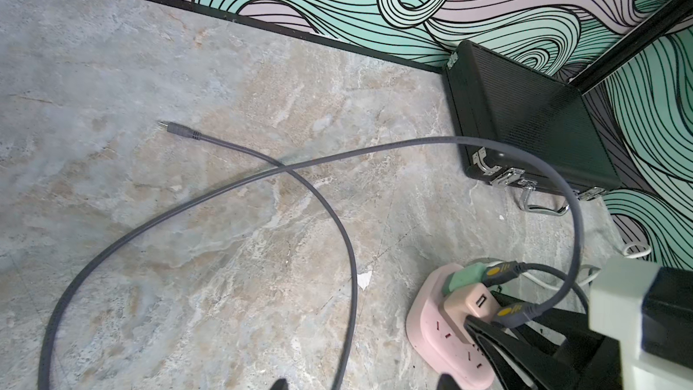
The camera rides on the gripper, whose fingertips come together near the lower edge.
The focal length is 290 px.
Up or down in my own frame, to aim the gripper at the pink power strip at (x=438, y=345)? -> down
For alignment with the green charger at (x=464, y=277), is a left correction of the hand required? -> no
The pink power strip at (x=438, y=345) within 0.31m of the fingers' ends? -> yes
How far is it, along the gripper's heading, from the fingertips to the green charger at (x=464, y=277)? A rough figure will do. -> ~17cm
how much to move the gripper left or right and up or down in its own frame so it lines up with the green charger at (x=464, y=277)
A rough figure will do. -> 10cm to the right, 9cm down
